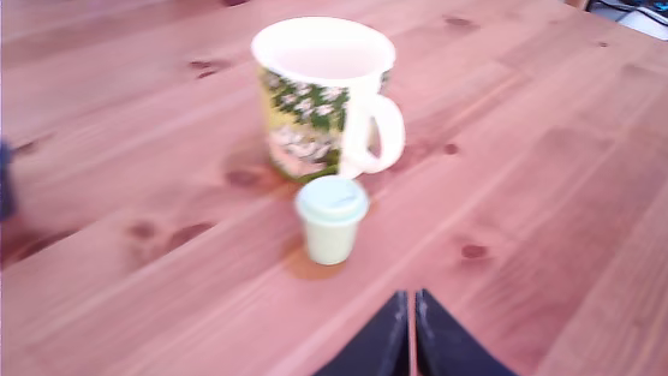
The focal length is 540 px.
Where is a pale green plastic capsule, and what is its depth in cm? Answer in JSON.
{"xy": [329, 219], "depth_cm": 27.0}
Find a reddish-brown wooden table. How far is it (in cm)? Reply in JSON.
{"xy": [578, 194], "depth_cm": 37.1}
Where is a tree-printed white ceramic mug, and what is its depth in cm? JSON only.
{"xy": [322, 97], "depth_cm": 29.9}
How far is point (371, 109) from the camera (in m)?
0.30
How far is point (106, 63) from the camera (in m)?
0.43
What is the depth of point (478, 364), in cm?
9.0
